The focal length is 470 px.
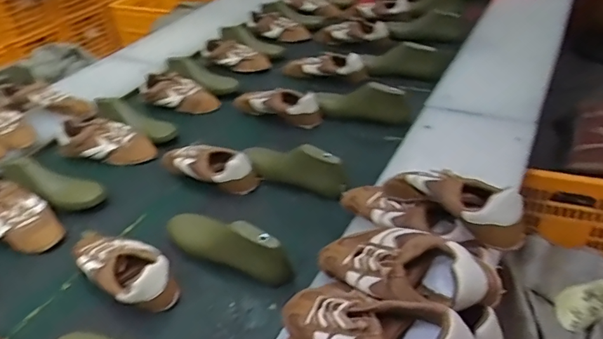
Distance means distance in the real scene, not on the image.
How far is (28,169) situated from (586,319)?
47.13 inches

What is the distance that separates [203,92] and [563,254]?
99.8cm

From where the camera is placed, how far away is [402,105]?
1107mm

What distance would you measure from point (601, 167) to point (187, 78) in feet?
3.77

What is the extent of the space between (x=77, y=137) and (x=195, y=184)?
1.096 ft

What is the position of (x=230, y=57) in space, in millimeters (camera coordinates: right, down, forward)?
(-227, -356, 1500)

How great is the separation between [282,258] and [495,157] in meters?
0.62

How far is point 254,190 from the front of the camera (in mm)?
994

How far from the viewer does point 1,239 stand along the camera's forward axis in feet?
3.05

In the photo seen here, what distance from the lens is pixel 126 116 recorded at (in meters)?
1.20

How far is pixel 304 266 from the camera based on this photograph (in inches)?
35.27

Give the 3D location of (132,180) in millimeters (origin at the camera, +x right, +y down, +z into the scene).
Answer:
(-386, 25, 1076)

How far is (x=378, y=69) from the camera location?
1.45 m

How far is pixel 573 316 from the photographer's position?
960mm

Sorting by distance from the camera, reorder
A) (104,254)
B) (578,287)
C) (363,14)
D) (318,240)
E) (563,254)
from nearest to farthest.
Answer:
(104,254), (318,240), (578,287), (563,254), (363,14)

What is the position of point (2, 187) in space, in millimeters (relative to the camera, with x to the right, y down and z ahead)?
(-618, 37, 974)

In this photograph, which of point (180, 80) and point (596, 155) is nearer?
point (596, 155)

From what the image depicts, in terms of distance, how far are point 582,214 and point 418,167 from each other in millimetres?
384

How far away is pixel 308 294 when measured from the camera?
24.45 inches

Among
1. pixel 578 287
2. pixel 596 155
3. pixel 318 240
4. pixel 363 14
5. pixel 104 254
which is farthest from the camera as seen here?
pixel 363 14

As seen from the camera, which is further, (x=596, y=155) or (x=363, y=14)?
(x=363, y=14)

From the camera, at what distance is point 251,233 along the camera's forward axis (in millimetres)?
766

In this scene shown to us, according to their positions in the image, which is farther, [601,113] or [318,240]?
[601,113]
